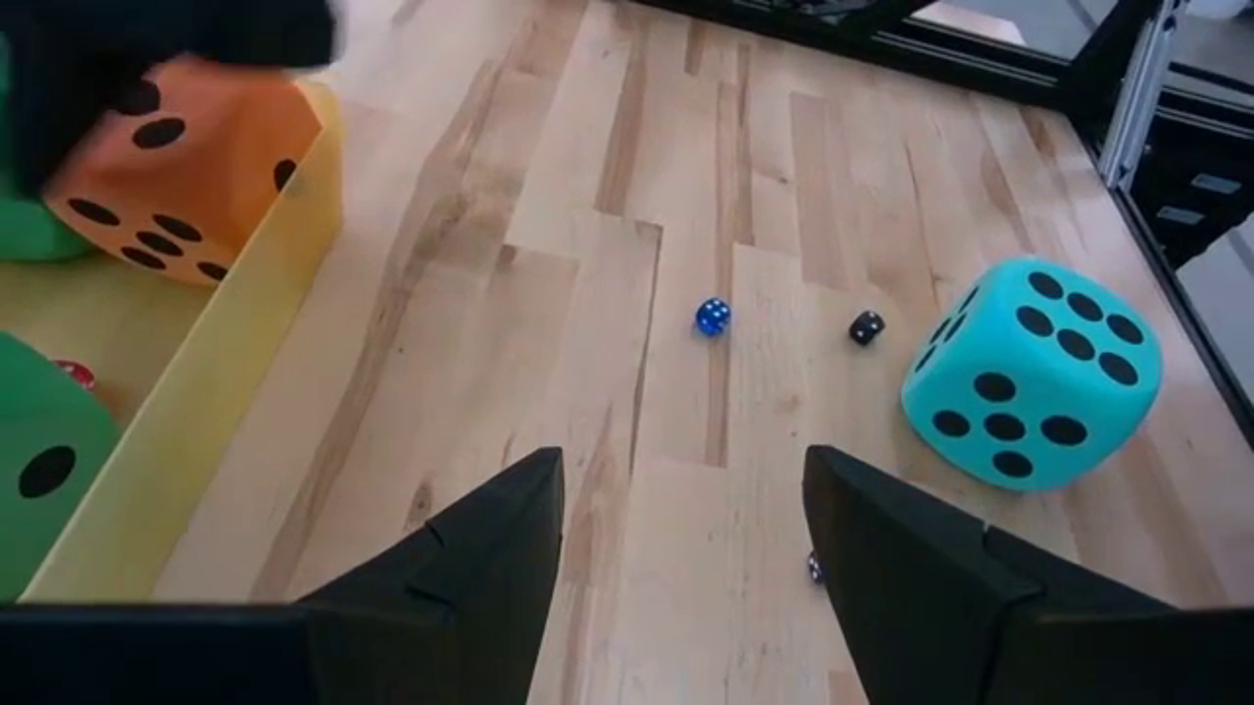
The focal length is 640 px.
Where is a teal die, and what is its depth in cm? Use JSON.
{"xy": [1029, 367], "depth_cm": 26.5}
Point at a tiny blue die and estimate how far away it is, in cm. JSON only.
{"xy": [714, 316], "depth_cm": 33.4}
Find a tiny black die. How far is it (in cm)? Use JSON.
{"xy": [865, 328], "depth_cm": 35.2}
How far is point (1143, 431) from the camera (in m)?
0.360
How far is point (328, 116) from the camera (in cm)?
28.6
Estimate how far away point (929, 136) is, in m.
0.512
